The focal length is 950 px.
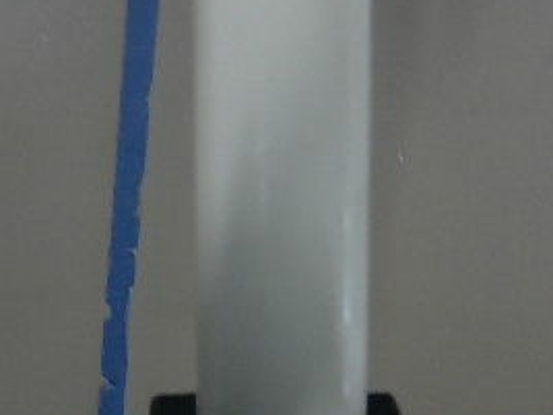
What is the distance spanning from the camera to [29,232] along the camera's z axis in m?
0.32

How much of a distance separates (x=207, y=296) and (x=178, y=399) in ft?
0.11

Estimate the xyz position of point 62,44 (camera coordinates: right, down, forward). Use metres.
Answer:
(-0.065, -0.049, 0.283)

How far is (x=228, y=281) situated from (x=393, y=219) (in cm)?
22.1

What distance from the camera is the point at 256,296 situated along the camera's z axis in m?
0.12

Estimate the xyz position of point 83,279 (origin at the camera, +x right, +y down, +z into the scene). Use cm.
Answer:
(-6.7, 2.5, 33.1)

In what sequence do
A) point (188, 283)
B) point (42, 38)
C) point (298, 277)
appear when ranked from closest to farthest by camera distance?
point (298, 277) < point (42, 38) < point (188, 283)

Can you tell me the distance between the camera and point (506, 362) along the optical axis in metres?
0.39

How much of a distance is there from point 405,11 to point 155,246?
0.12 metres

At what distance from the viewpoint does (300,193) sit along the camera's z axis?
0.12 meters

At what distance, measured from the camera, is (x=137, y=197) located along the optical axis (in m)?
0.32

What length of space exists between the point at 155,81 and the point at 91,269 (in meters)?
0.07

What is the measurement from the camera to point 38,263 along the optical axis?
0.32 m

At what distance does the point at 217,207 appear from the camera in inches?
4.90

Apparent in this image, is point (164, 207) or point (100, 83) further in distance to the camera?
point (164, 207)

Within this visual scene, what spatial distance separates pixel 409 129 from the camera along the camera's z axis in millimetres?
323

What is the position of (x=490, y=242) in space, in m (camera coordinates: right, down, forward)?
(0.077, 0.012, 0.355)

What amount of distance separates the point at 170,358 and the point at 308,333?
23.8cm

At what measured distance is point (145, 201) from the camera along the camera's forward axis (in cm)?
31.9

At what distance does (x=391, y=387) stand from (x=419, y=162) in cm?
10.1

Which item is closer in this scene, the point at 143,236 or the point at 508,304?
the point at 143,236

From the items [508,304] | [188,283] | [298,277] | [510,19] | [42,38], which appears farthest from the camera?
[508,304]
